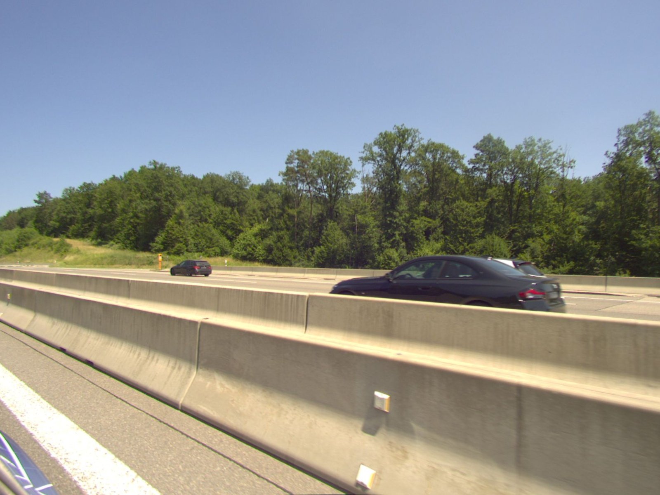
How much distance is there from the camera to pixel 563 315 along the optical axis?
11.8 feet

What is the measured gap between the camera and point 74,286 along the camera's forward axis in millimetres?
12425

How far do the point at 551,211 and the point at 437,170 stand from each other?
16689 millimetres

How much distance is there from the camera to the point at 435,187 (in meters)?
61.1

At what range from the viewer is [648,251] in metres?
41.9

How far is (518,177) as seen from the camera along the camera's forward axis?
61865 millimetres

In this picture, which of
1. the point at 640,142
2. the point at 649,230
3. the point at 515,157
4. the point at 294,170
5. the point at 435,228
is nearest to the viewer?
the point at 640,142

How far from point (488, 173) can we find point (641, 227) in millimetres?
20154

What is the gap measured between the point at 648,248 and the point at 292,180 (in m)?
50.9

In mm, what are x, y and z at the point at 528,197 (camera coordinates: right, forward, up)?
(30655, 63063, 7526)

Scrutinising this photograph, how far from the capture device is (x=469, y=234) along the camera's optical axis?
167 ft

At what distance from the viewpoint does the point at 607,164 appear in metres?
45.7

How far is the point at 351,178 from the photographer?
73.2m

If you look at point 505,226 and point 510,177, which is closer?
point 505,226

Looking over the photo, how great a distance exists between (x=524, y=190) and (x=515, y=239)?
7.50 metres

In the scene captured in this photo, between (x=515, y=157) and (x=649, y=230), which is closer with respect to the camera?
(x=649, y=230)

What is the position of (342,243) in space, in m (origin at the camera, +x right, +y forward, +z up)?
(2.17, 66.59, 0.63)

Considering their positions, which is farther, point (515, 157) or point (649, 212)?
point (515, 157)

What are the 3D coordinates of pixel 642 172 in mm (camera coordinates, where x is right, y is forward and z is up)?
(33740, 43771, 7887)

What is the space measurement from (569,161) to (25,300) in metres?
60.0

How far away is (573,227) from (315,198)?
4264 cm

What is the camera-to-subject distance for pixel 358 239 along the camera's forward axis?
68.5m

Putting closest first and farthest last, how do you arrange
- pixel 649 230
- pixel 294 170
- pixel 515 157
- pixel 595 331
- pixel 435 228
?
pixel 595 331, pixel 649 230, pixel 515 157, pixel 435 228, pixel 294 170
